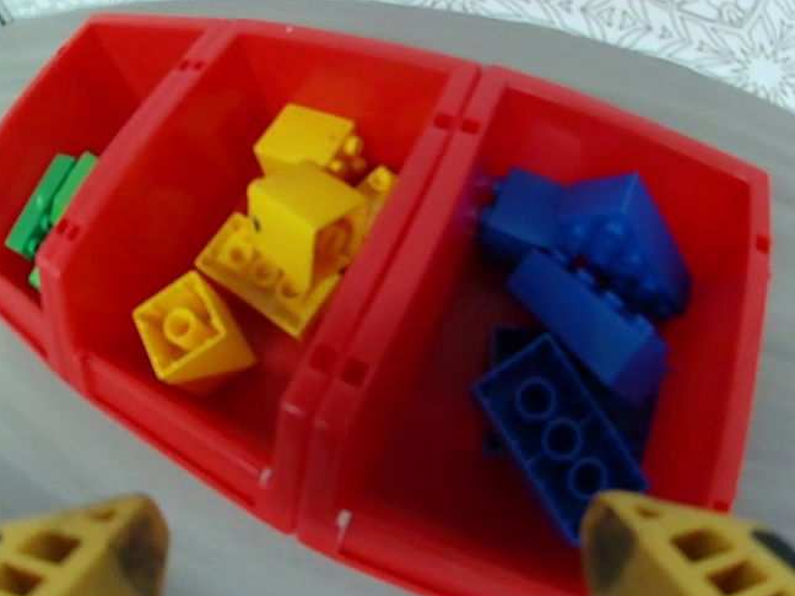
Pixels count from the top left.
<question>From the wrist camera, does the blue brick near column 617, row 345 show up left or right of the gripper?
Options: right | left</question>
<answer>right</answer>
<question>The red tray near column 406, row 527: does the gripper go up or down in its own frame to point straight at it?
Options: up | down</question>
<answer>down</answer>
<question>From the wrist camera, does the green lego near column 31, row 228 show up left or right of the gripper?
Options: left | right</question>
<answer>left</answer>
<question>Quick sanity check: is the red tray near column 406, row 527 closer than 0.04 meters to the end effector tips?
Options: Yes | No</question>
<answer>No</answer>
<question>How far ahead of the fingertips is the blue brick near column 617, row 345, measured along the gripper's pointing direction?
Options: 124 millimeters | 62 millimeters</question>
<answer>62 millimeters</answer>
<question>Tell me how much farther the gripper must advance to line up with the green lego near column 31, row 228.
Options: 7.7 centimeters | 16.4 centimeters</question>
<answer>16.4 centimeters</answer>
